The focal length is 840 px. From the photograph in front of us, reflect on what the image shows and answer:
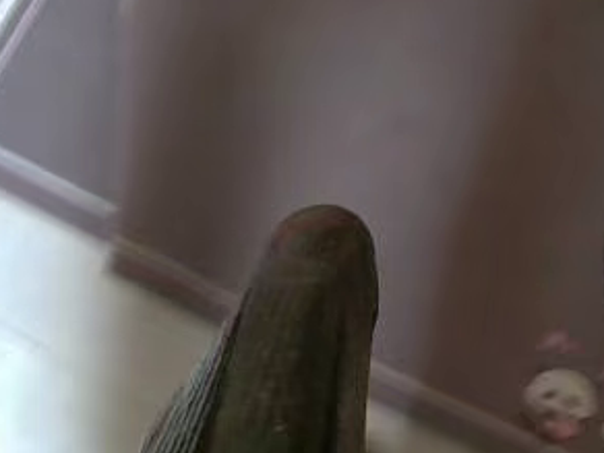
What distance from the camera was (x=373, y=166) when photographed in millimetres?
660

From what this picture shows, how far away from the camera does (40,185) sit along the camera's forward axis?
71.9 centimetres

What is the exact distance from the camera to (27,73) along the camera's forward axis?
734 mm

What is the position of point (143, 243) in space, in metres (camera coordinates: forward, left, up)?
(0.693, 0.128, -0.012)

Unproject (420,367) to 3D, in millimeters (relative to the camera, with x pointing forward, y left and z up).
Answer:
(630, -91, -107)

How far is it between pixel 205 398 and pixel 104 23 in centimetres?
70.5

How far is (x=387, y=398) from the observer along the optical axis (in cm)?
63.3

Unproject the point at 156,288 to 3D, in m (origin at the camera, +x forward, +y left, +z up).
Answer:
(0.687, 0.116, -0.049)

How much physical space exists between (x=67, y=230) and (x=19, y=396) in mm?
137

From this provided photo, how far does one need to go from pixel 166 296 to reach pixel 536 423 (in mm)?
307

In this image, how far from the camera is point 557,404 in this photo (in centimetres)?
60.8

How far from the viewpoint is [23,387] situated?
699 millimetres

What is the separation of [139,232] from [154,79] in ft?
0.43

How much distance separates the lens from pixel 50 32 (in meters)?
0.73

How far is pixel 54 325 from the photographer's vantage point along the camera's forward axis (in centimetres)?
70.2

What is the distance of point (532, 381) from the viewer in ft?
2.01

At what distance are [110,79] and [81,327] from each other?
0.21m

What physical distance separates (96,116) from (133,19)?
0.09 meters
